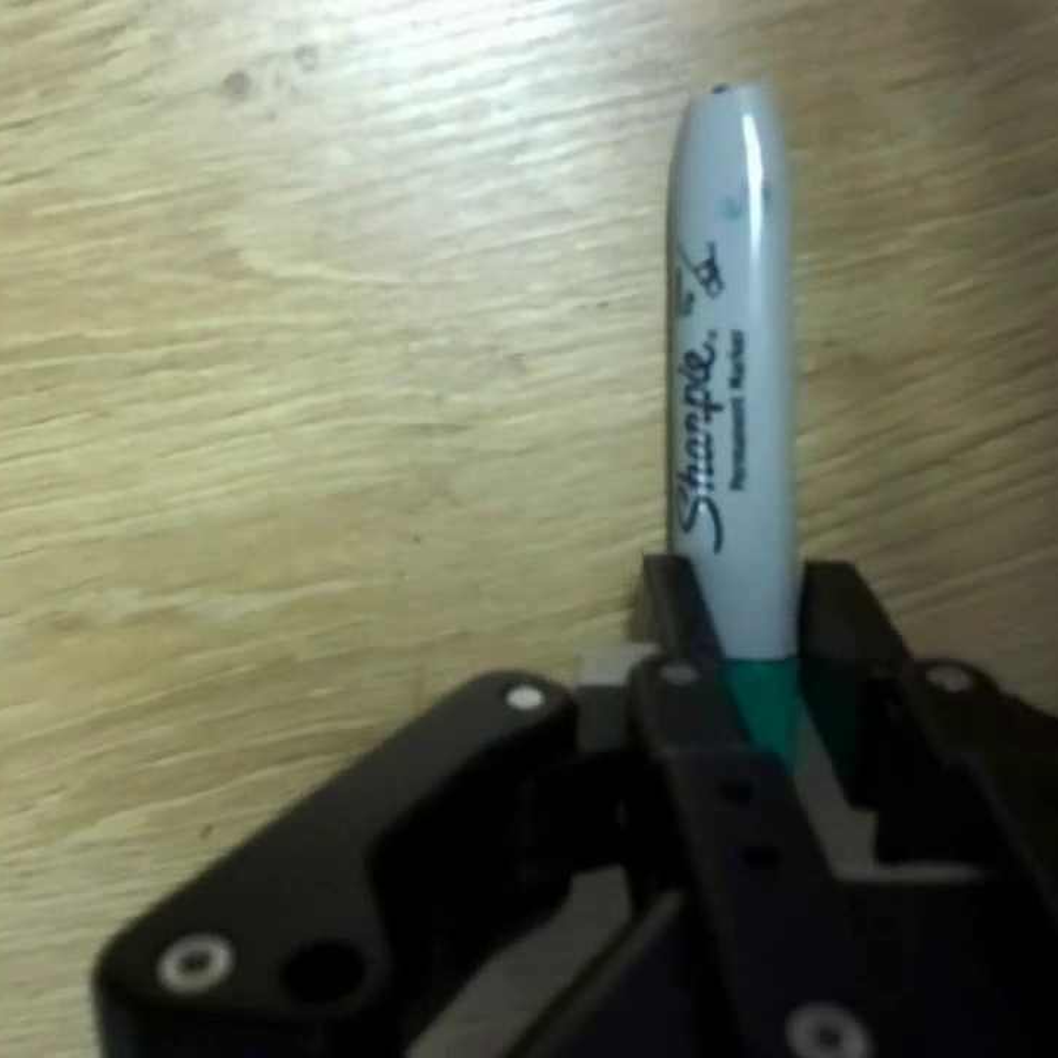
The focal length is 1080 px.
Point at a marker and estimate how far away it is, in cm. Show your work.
Location: (732, 196)
Opposite edges: (669, 426), (792, 423)
Size in pixels = √((792 − 669)² + (426 − 423)²) = 123 px
Real size ≈ 1.9 cm
Distance from the camera = focal length × real size ÷ size in pixels = 1080 × 1.9 ÷ 123 = 16.7 cm
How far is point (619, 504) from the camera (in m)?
0.18
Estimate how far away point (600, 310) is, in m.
0.18
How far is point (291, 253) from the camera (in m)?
0.17
